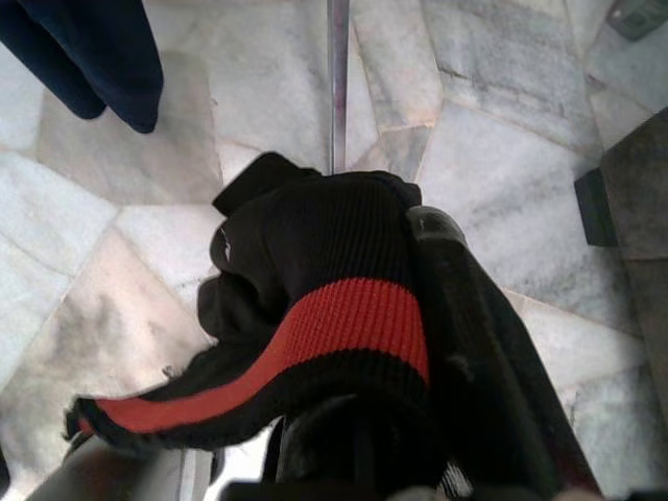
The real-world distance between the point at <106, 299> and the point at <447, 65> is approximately 67.7 cm.
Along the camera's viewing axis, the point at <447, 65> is 74.2 cm out.
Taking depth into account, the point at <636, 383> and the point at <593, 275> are 19.8 cm apart.
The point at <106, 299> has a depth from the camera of 62.9 cm.
